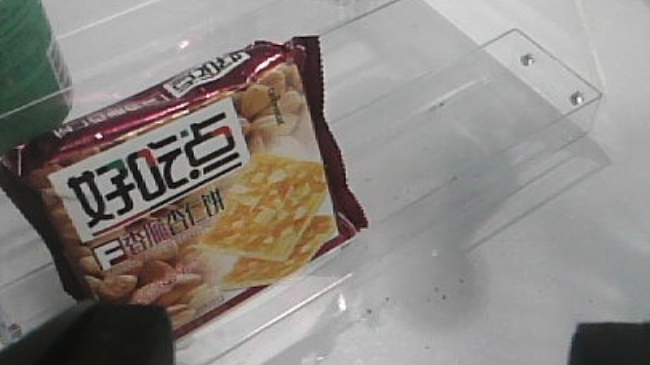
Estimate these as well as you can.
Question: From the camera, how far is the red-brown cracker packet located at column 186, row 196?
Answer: roughly 342 millimetres

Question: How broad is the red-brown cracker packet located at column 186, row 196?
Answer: roughly 136 millimetres

